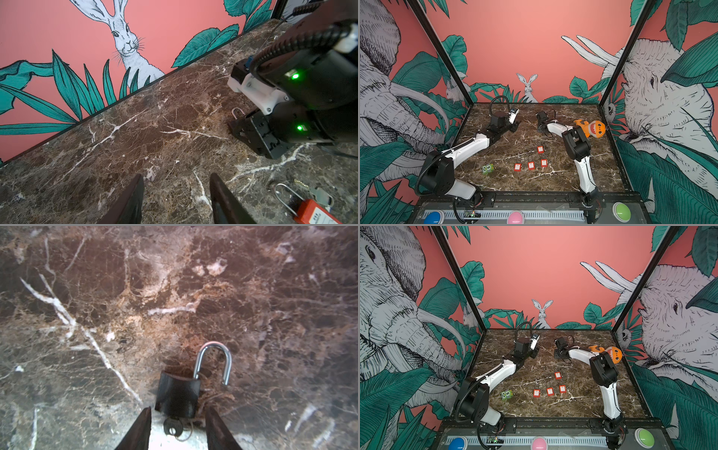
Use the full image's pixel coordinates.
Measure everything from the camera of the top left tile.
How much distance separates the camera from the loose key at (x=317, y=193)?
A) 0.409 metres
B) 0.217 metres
B
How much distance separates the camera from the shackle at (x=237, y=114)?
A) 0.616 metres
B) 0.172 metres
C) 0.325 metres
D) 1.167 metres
C
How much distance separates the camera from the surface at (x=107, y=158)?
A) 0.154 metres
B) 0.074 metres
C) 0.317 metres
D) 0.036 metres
C
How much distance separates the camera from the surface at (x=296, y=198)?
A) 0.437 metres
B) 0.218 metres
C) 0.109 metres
B
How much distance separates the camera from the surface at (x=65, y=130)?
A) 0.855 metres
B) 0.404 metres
B
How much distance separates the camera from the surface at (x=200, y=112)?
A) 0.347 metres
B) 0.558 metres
A
